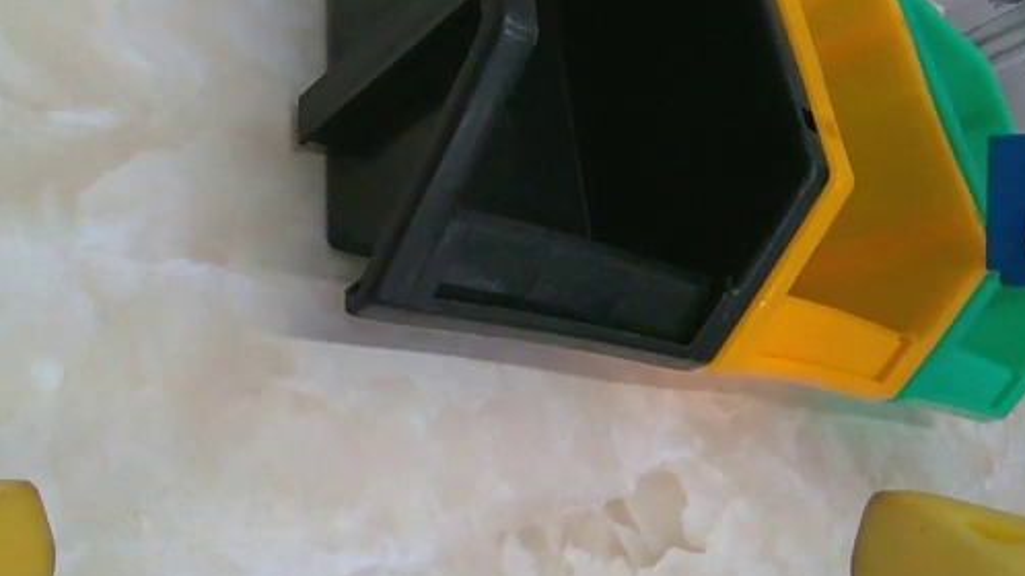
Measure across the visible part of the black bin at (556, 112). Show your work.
True span: about 12.9 cm
Opposite edges: (330, 49), (789, 49)
Apparent span = 789 - 330 = 459 px
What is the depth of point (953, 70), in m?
0.387
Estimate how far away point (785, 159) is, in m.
0.219
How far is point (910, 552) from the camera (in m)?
0.084
